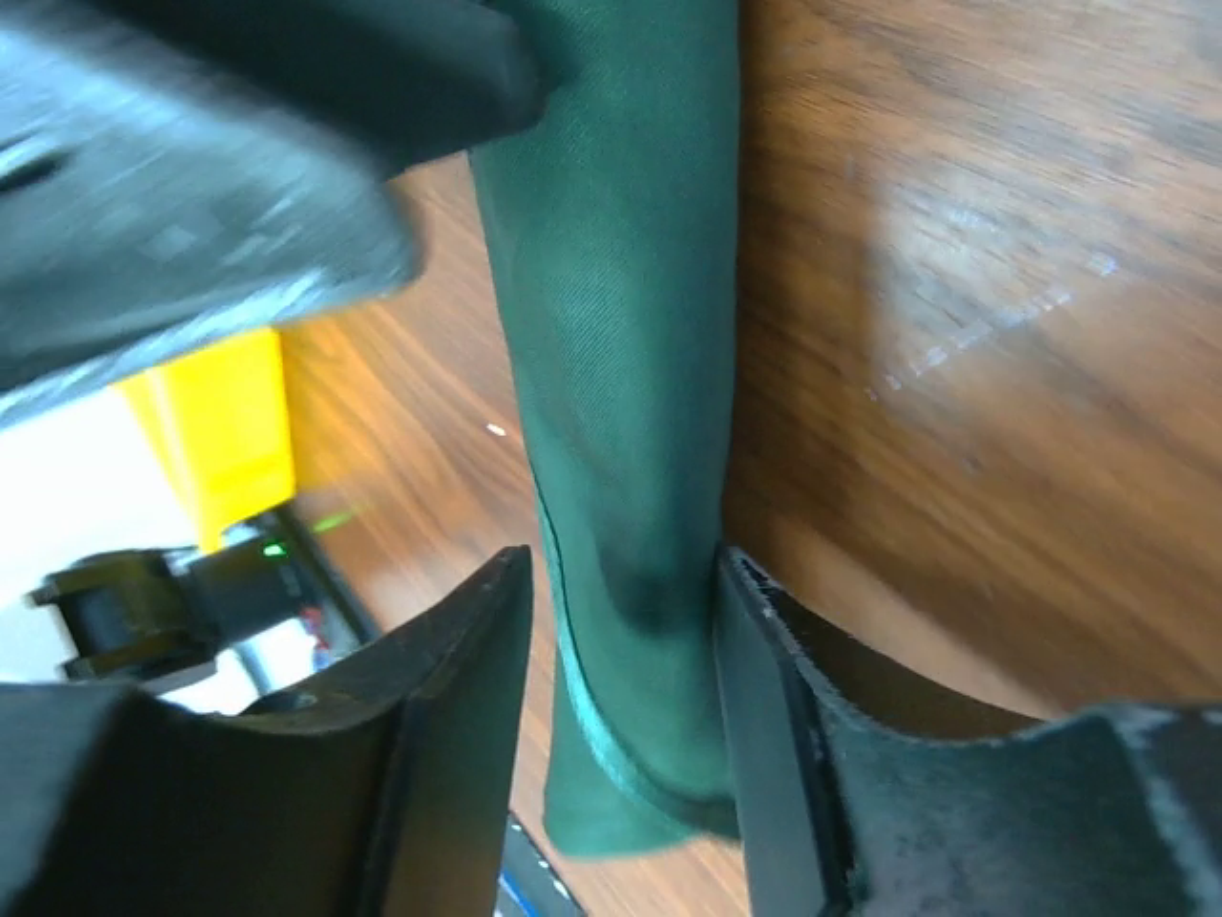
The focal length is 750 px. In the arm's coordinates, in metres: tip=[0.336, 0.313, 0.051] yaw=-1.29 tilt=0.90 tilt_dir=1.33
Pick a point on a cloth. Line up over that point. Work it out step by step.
Cloth: at (608, 205)
Where the gripper would land: (619, 560)
Offset right in the image ≈ 0.000 m
Offset up in the image ≈ 0.068 m
Image right, in the arm's axes = (cos(yaw), sin(yaw)) = (cos(-1.29), sin(-1.29)) = (0.277, -0.961)
Image up, in the arm's axes = (-sin(yaw), cos(yaw)) = (0.961, 0.277)
Move = offset right * image right + offset up * image up = 0.000 * (0.277, -0.961) + 0.068 * (0.961, 0.277) = (0.065, 0.019) m
Target = tip + move = (0.336, 0.313) + (0.065, 0.019) = (0.401, 0.332) m
Distance to move = sqrt(0.065^2 + 0.019^2) = 0.068 m
Already lined up (within 0.02 m)? 0.068 >= 0.02, so no
